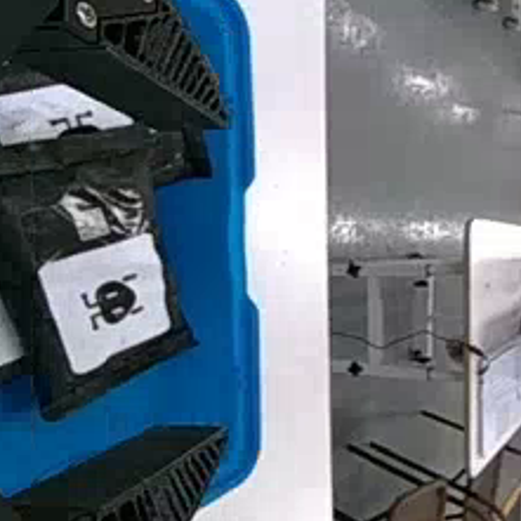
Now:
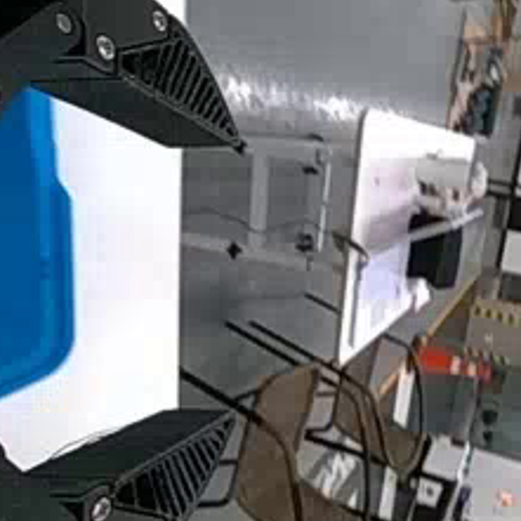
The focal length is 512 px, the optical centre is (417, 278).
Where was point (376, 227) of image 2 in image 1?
[491, 330]
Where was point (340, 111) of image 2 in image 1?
[435, 230]
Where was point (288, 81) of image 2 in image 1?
[386, 210]
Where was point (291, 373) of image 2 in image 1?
[418, 492]
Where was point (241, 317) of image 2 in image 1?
[363, 437]
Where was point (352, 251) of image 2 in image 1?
[472, 355]
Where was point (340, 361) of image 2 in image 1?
[471, 474]
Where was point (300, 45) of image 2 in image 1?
[394, 177]
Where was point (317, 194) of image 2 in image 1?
[421, 309]
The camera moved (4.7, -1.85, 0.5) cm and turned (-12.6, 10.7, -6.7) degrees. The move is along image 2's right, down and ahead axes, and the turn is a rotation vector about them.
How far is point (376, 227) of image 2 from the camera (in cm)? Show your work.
Match in image 1: (491, 330)
Lens distortion: small
Corrected for the turn = (491, 330) rotated by (12.6, -10.7, 6.7) degrees = (395, 220)
Shift in x = 395 - 376 = 19 px
Pixels from centre = 395 - 417 = -22 px
Depth = (focal length * move right - pixels from centre * move ahead) / shift = (512 * 4.7 - (-22) * 0.5) / 19 = (2406.4 - (-11)) / 19 = 2417.4 / 19 = 127.2 cm
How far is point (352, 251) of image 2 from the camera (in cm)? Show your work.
Match in image 1: (472, 355)
Lens distortion: small
Corrected for the turn = (472, 355) rotated by (12.6, -10.7, 6.7) degrees = (373, 242)
Shift in x = 373 - 352 = 21 px
Pixels from centre = 373 - 417 = -44 px
Depth = (focal length * move right - pixels from centre * move ahead) / shift = (512 * 4.7 - (-44) * 0.5) / 21 = (2406.4 - (-22)) / 21 = 2428.4 / 21 = 115.6 cm
